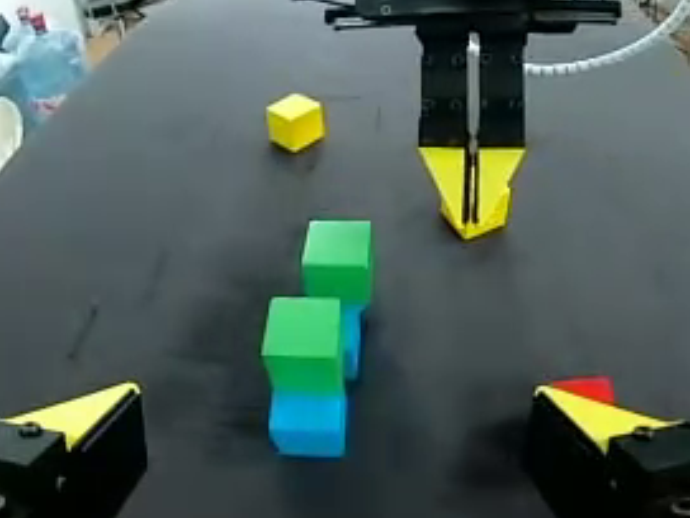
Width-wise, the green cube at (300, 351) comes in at 1.3 inches.
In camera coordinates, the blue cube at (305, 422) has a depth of 8.3 inches.
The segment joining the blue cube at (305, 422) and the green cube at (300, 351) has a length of 1.3 inches.
